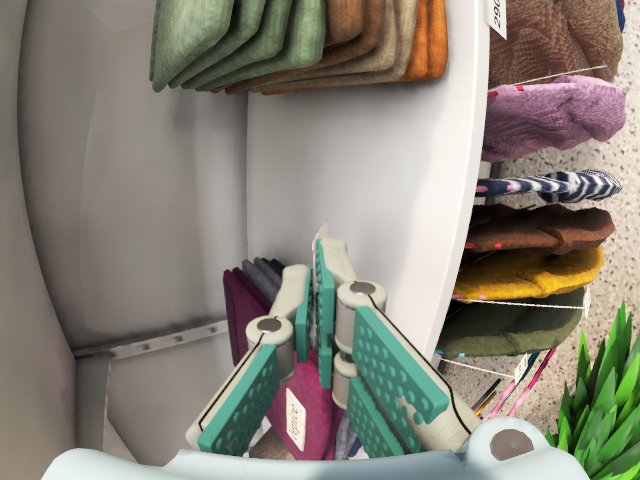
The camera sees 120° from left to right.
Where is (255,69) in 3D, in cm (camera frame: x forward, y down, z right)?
(13.4, -8.5, -3.2)

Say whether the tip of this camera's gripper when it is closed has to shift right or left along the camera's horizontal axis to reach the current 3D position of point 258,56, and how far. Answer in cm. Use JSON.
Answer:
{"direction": "left", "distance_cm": 2.2}

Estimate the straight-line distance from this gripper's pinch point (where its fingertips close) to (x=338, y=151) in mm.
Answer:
148

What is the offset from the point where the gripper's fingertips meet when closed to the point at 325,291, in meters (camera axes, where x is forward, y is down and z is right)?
(-0.036, -0.010, 0.004)

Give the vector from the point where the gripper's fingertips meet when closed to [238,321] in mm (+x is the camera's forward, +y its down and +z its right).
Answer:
(184, 62, -85)

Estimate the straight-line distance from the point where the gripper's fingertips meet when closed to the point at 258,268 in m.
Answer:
0.21

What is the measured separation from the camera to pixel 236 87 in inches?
9.09

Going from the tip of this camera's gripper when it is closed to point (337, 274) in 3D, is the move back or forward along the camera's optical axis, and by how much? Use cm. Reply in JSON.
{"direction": "back", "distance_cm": 2.9}

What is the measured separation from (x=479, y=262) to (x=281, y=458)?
36.6cm

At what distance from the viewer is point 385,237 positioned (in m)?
0.21

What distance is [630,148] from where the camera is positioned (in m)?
0.50

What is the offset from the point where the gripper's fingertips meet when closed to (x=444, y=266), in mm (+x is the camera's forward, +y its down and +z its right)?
(46, -9, 78)

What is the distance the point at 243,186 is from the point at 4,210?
0.32 meters

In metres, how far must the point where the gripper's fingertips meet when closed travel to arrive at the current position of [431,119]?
0.12

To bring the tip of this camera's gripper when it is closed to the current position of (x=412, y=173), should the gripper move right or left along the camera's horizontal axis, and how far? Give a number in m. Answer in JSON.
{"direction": "right", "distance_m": 0.060}

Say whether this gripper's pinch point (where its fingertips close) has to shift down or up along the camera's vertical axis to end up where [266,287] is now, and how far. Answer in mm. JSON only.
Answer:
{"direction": "down", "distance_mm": 21}

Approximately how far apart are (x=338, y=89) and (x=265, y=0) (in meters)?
0.15

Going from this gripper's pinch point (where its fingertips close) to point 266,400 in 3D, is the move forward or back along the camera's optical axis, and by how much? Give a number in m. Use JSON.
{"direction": "back", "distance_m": 0.051}

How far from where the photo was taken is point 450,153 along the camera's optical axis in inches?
6.19

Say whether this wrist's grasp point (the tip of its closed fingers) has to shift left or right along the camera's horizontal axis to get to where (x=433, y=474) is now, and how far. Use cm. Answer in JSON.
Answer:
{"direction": "right", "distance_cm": 1.8}
